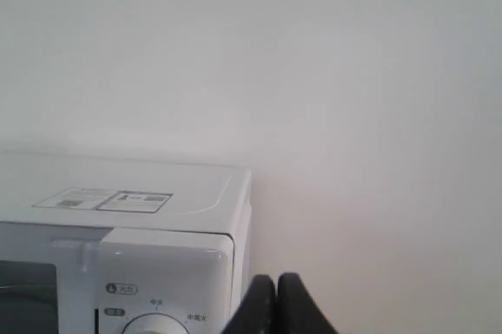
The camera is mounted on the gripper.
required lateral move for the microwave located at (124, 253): left
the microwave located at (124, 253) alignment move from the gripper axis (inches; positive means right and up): [-3.6, -2.3]
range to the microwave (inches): 10.6
